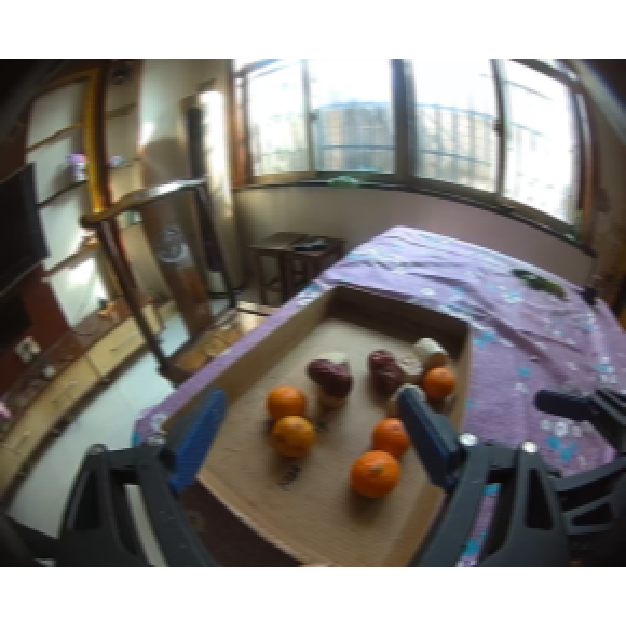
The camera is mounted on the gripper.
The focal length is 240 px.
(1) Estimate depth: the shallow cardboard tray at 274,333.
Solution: About 27 centimetres from the camera.
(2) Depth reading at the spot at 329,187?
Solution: Estimated at 140 centimetres.
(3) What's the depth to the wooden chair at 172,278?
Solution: 61 centimetres, roughly.
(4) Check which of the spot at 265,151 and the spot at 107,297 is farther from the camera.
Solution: It would be the spot at 265,151.
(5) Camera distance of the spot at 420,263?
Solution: The spot at 420,263 sits about 50 centimetres away.
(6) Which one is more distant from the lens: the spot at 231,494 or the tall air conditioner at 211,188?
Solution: The tall air conditioner at 211,188 is deeper.
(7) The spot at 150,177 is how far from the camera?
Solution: 123 centimetres or so.
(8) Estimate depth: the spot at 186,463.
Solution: Its depth is about 6 centimetres.
